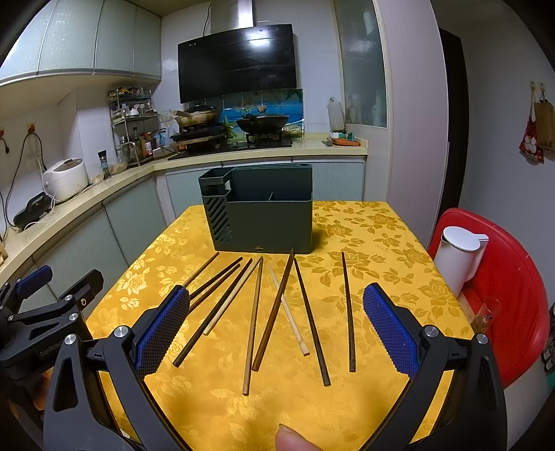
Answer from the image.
Of the surface at 398,241 and the surface at 263,388, the camera is farther from the surface at 398,241.
Along the camera's viewing axis, the surface at 406,335 is 6.2 cm out.
The image puts the surface at 338,279 at a depth of 35.0 cm.
Comparing the surface at 441,128 and the surface at 184,376, the smaller distance from the camera belongs to the surface at 184,376.
From the viewpoint of this photo, the surface at 400,318 is 7.2 cm away.
Straight-line distance, the surface at 400,318 to the surface at 398,241: 42.2 cm.
Taking depth into account, the surface at 406,335 and the surface at 263,388 are 20.4 cm apart.
